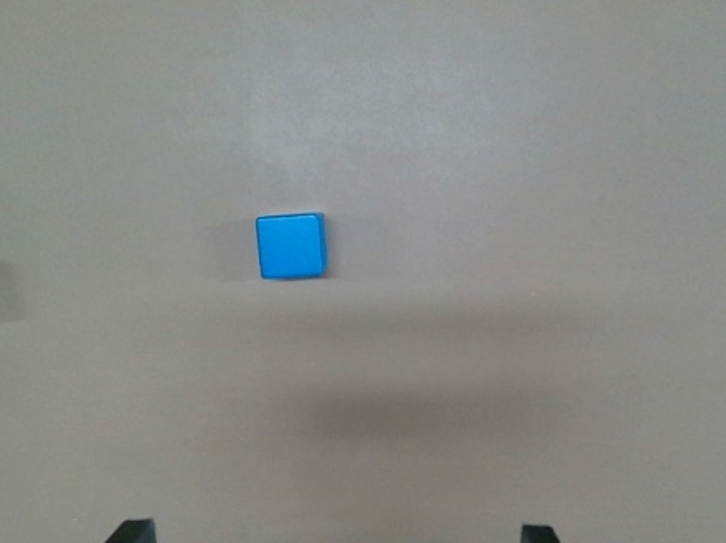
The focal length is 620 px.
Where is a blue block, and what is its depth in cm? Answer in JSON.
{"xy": [293, 238], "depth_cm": 49.2}
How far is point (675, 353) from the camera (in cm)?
55.6
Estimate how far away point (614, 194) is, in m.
0.531
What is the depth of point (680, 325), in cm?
55.2
